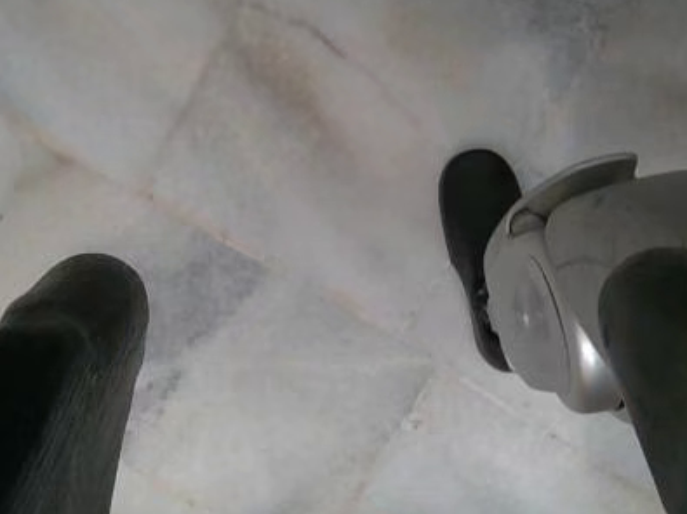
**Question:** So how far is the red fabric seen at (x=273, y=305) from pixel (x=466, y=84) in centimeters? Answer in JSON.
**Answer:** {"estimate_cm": null}

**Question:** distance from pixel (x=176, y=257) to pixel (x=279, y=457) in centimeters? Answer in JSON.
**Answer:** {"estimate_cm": 20.5}

